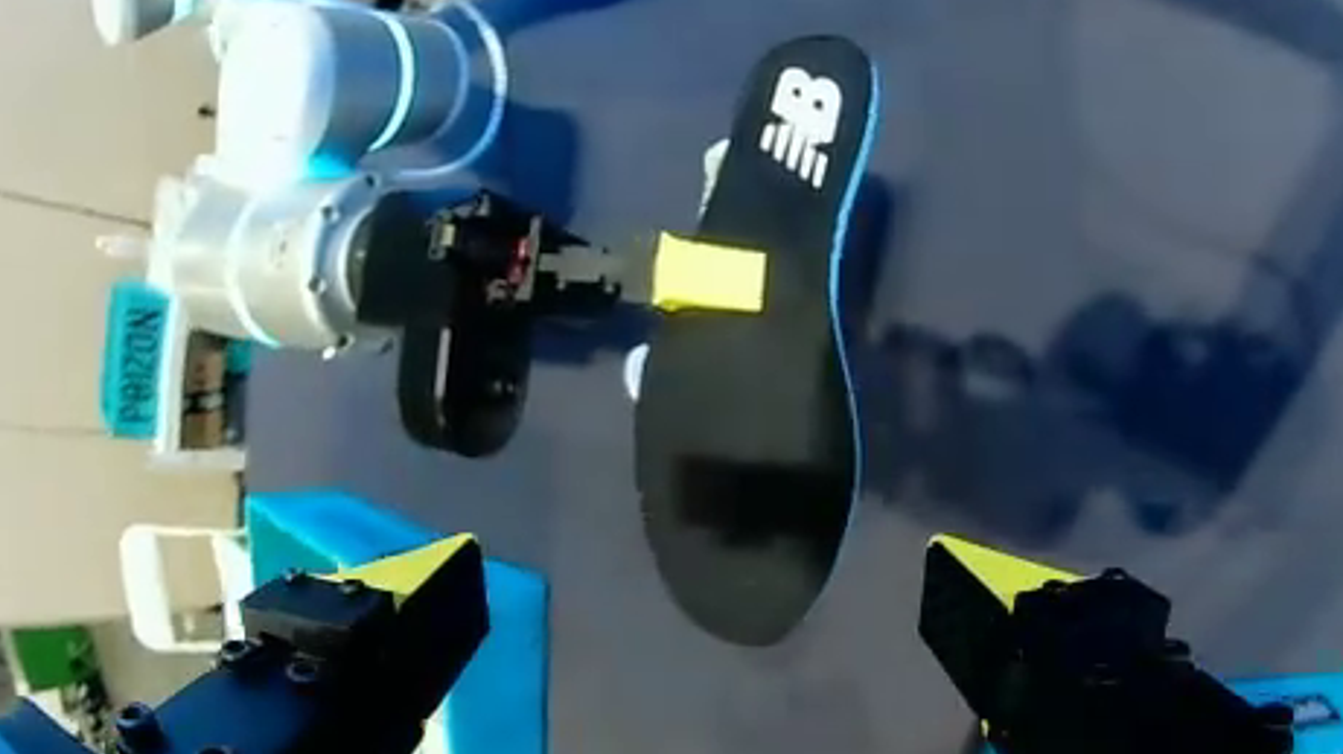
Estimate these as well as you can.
Does the insole at 758,359 stretch wider than 3 centimetres? Reply YES or NO.
YES.

How far is the insole at 758,359 from where the picture was taken? Write numbers in words.
Twenty-three centimetres.

